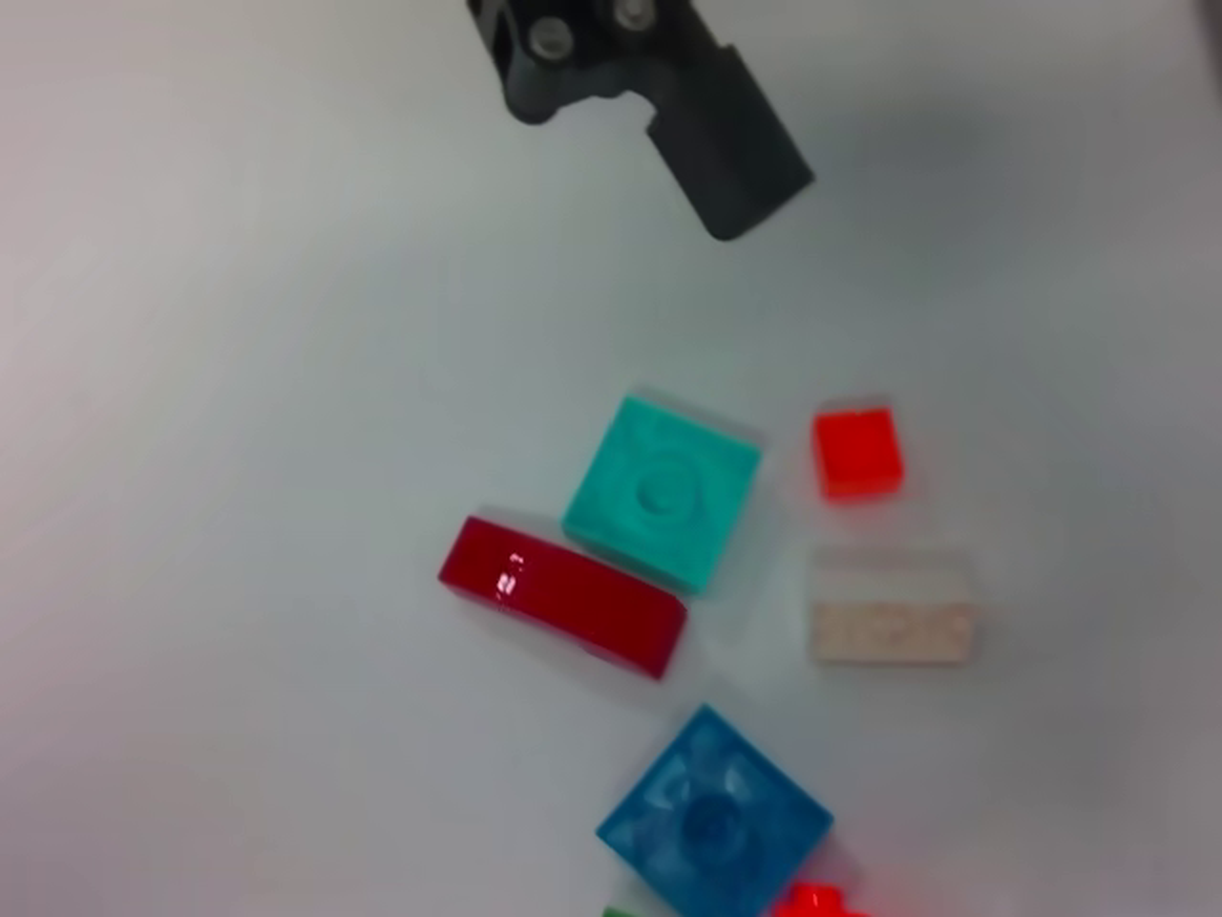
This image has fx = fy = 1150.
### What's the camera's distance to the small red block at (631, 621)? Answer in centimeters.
Estimated at 22.7 cm.

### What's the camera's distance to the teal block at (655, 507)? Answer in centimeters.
Estimated at 23.5 cm.

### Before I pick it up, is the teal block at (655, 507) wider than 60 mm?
No

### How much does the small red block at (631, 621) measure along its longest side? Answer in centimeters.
Around 4.8 cm, longest side.

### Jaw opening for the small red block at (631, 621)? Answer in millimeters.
The small red block at (631, 621): about 15 mm.

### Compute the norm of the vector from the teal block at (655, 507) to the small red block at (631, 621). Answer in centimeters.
I'd say 2.4 cm.

